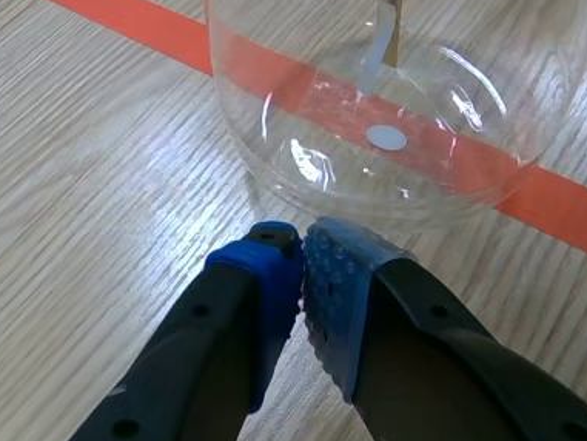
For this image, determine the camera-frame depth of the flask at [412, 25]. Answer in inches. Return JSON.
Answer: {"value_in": 8}
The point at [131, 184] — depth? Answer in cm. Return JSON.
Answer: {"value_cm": 19}
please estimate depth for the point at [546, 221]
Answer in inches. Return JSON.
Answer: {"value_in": 7}
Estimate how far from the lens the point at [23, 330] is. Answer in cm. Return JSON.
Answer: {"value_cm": 16}
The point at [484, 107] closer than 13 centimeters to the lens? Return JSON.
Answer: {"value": false}
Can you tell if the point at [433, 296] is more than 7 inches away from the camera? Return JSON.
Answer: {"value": false}
